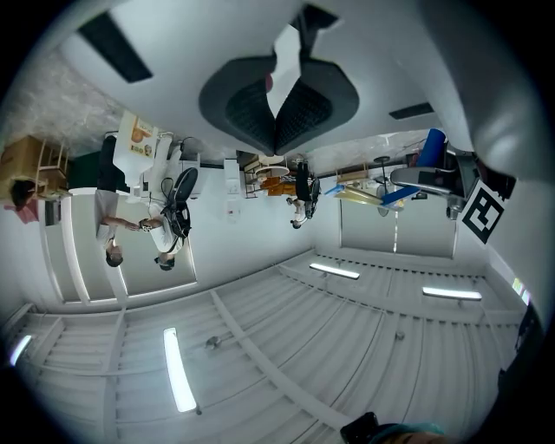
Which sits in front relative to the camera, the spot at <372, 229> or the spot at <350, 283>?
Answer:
The spot at <350, 283>
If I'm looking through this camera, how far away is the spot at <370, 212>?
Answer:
343 cm
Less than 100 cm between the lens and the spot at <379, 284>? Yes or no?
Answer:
No
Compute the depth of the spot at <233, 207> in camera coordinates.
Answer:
266 cm
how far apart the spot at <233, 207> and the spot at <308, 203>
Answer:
158 cm
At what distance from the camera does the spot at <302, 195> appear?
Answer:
275 cm
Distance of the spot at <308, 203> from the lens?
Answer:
275 cm
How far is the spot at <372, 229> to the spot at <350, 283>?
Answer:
184 cm
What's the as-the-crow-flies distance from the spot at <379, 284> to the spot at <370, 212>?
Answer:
206 cm
